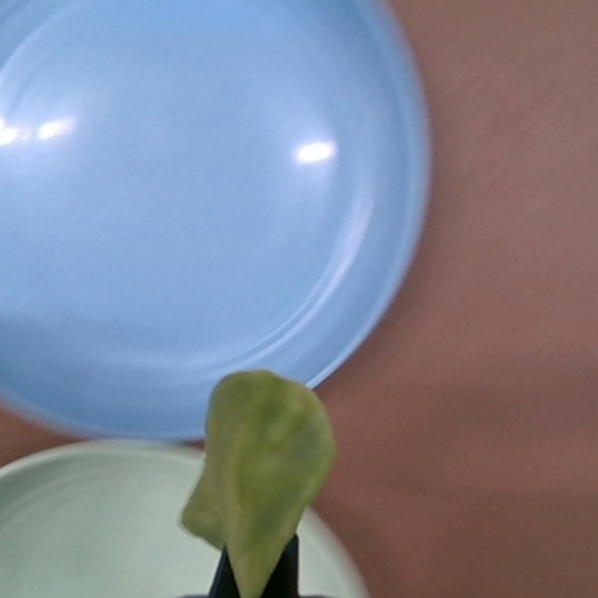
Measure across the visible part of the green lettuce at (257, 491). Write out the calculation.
True size ≈ 2.5 cm
Opposite edges: (205, 465), (303, 514)
Size in pixels = √((303 − 205)² + (514 − 465)²) = 110 px
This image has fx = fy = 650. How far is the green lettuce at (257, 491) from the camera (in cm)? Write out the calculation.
Distance = focal length × true size ÷ size in pixels = 650 × 2.5 ÷ 110 = 14.8 cm
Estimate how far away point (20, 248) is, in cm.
24.8
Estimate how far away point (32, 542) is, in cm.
26.1
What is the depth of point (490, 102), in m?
0.256
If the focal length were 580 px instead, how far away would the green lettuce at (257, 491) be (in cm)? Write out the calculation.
Distance = focal length × true size ÷ size in pixels = 580 × 2.5 ÷ 110 = 13.2 cm
